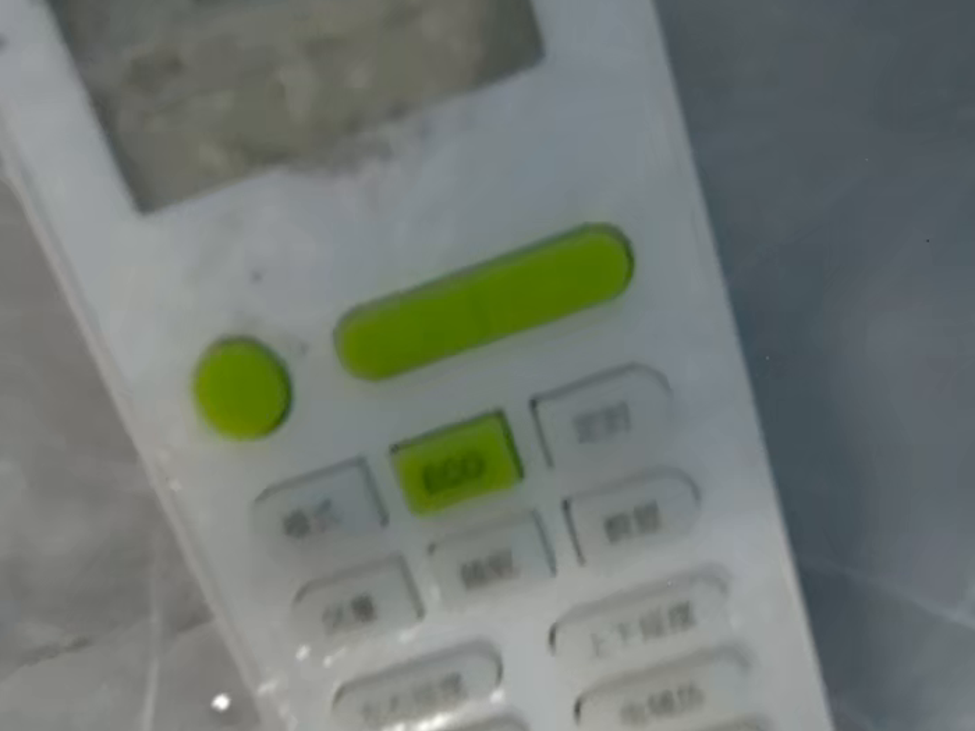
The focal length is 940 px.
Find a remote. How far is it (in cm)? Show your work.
Location: (367, 414)
Endpoints: (117, 411), (718, 260)
Span in pixels = √((718 - 117)² + (411 - 260)²) = 620 px
Real span ≈ 5.7 cm
Distance from the camera = focal length · real span / span in pixels = 940 · 5.7 / 620 = 8.6 cm
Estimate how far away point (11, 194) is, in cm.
9.6
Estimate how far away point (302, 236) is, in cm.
8.3
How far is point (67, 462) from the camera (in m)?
0.104
